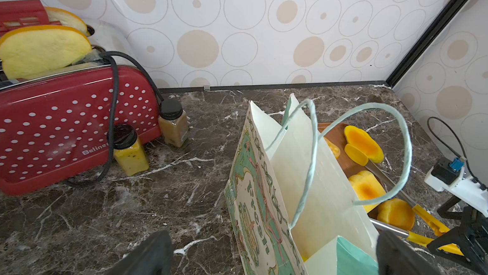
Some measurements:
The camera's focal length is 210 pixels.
### I want to know the distance between the gripper fingertips and the red dotted toaster @ (40, 122). (Unit: inches) Number only.
15.6

